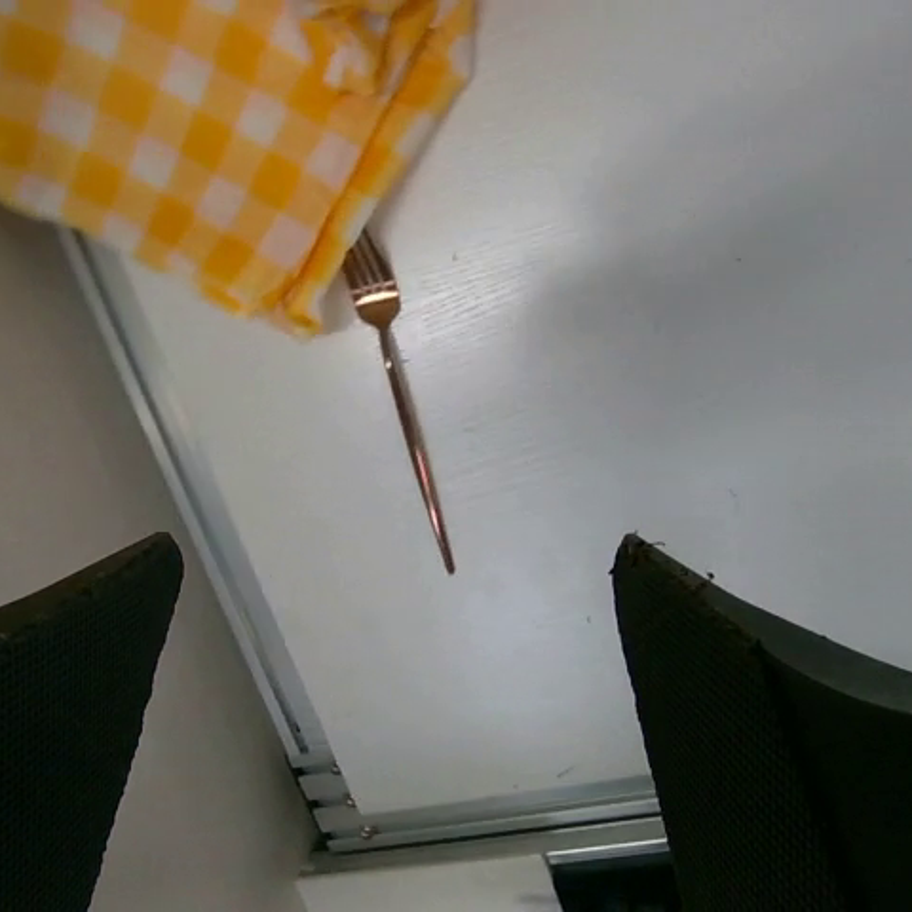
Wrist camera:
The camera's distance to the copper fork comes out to 16.7 inches.
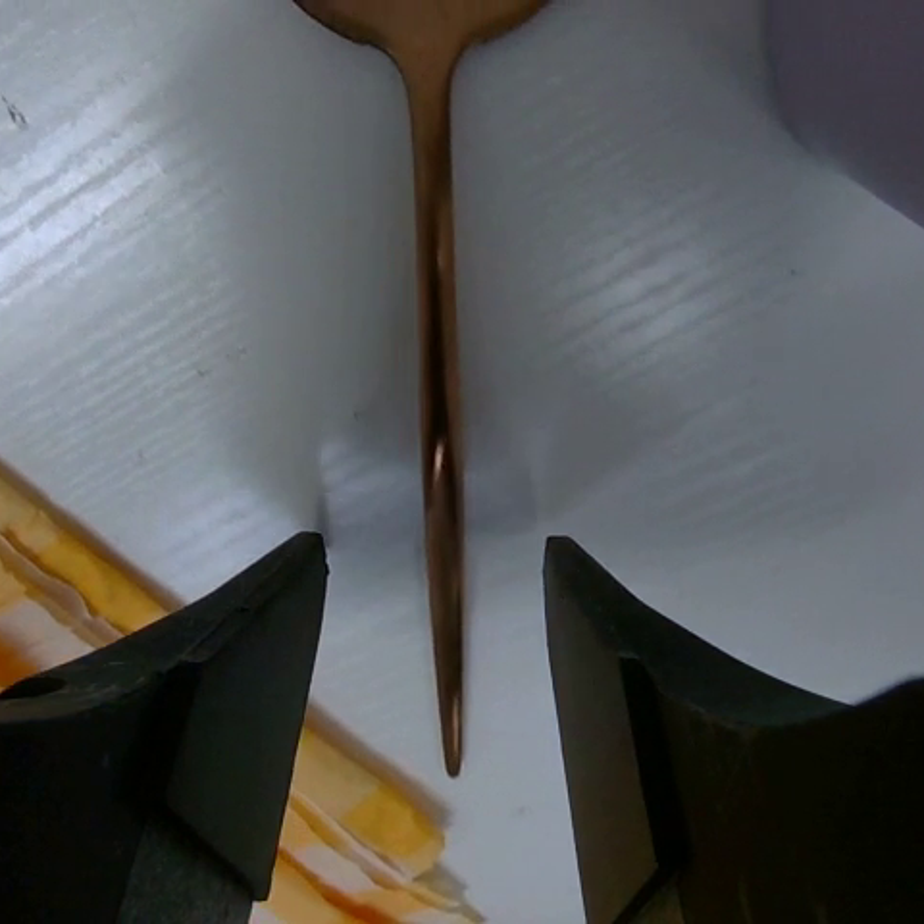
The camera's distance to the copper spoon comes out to 4.3 inches.
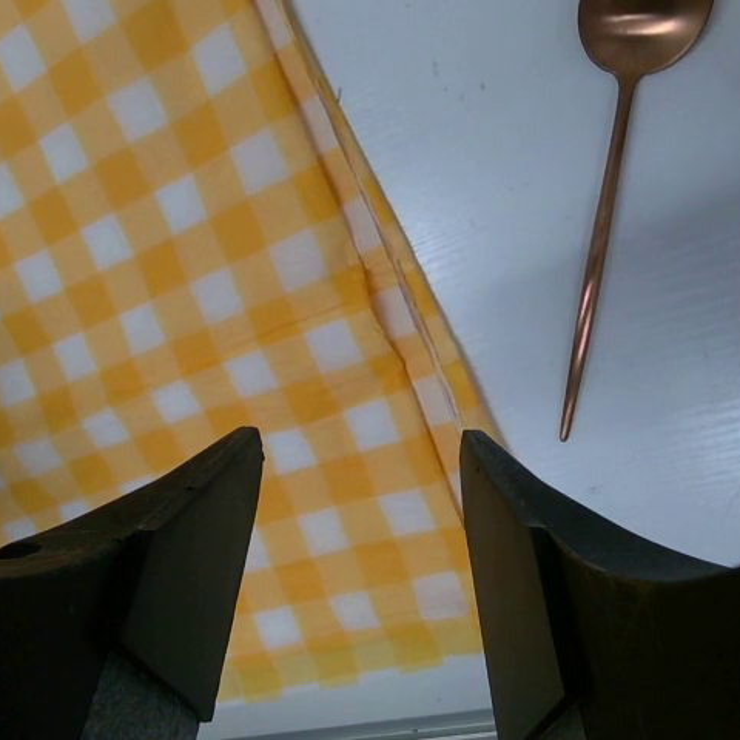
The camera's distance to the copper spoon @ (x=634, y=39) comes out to 9.5 inches.
